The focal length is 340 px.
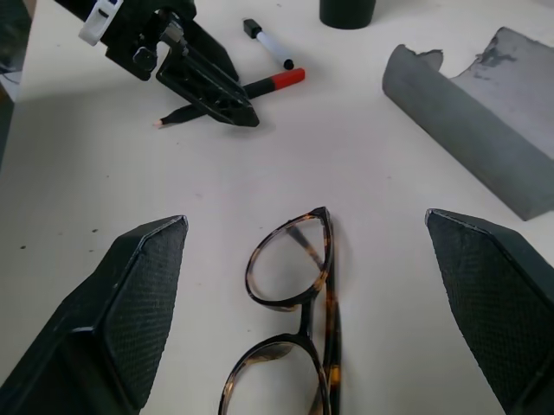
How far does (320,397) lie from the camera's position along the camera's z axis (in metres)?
0.136

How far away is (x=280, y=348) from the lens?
0.150 m

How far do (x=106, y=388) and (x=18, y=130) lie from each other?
10.92 inches

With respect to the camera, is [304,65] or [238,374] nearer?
[238,374]

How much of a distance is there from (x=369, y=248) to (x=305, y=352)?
2.54 inches

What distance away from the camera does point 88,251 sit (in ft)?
0.611

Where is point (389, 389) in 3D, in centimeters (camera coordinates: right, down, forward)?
(4.6, 7.2, 13.4)

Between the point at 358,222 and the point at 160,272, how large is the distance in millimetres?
136

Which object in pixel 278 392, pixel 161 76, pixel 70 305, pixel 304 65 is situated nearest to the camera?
pixel 70 305

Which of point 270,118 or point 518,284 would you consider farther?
point 270,118

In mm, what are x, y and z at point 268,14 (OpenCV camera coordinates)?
(-5, -226, 398)

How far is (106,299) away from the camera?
0.059 m

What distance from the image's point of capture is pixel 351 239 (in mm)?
186

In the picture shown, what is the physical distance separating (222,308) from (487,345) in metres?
0.116

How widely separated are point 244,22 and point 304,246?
0.934ft

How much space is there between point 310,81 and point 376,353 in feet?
0.756

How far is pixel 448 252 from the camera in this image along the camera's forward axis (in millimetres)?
89

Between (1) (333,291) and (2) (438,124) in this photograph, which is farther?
(2) (438,124)

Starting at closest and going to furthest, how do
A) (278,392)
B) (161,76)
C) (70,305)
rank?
(70,305) < (278,392) < (161,76)

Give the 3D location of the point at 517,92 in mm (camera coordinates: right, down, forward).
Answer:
(202, -95, 281)

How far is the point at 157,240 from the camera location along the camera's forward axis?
0.258 feet

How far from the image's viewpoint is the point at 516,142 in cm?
19.4

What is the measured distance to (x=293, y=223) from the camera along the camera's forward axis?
0.194 meters
